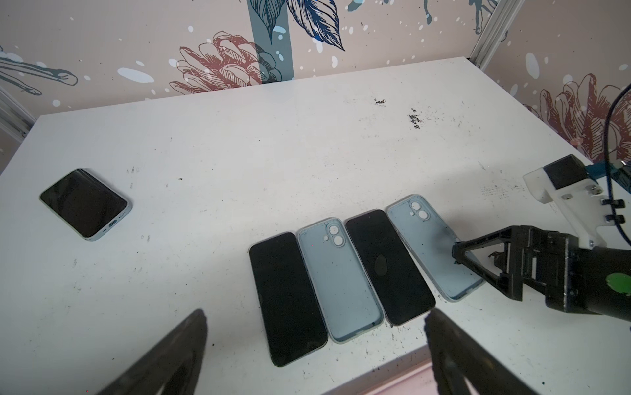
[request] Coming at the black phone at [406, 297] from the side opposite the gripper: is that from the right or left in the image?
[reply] right
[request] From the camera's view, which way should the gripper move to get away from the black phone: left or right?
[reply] left
